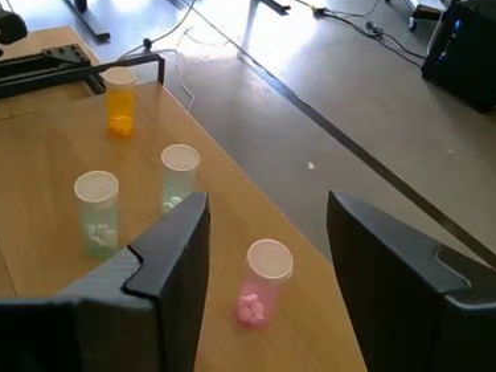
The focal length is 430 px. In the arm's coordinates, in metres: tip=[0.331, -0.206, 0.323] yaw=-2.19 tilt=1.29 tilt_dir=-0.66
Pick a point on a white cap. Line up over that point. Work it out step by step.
White cap: pixel (98, 186)
Where the gripper would land: below the image
Offset right in the image ≈ -0.078 m
Offset up in the image ≈ 0.114 m
Image right, in the arm's axes = (cos(yaw), sin(yaw)) = (cos(-2.19), sin(-2.19)) = (-0.580, -0.814)
Image up, in the arm's axes = (-sin(yaw), cos(yaw)) = (0.814, -0.580)
Move = offset right * image right + offset up * image up = -0.078 * (-0.580, -0.814) + 0.114 * (0.814, -0.580) = (0.138, -0.003) m
Goal = tip + move = (0.331, -0.206) + (0.138, -0.003) = (0.469, -0.209) m
Length of the move = sqrt(0.138^2 + (-0.003)^2) = 0.138 m
Lined up to begin with (within 0.02 m)? 0.138 >= 0.02, so no
